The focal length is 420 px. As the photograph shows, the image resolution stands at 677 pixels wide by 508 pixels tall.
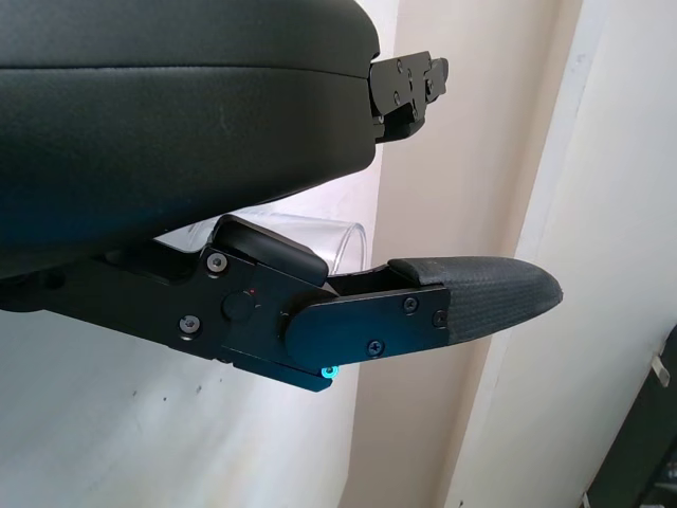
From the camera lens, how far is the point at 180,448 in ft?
0.75

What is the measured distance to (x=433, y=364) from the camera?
83.8 cm

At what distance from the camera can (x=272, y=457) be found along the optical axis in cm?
38.4

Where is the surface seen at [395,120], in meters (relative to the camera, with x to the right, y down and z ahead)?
(0.020, -0.045, 0.141)

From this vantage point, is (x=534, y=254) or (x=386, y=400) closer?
(x=534, y=254)

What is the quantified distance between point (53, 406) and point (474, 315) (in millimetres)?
147

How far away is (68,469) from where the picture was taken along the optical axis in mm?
158

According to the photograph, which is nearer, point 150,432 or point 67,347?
point 67,347

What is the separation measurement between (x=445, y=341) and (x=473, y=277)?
0.063ft

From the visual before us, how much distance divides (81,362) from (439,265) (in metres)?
0.14

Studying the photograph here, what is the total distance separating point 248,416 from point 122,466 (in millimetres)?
128

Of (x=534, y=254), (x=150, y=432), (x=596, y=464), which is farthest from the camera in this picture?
(x=596, y=464)

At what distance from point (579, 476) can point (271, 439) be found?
0.87 meters

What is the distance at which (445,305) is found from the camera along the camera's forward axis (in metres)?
0.11

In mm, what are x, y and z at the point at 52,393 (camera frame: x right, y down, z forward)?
(-100, 49, 144)

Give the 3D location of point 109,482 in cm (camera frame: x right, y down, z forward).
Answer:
(-10.0, 10.1, 18.1)

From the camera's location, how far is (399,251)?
2.385 feet

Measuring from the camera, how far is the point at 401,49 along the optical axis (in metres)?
0.58

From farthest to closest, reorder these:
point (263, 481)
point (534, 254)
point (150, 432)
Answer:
point (534, 254)
point (263, 481)
point (150, 432)

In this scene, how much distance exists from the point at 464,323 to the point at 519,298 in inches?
0.91

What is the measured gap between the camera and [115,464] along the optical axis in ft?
0.60

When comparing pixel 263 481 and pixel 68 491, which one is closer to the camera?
pixel 68 491

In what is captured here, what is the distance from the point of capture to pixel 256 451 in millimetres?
341
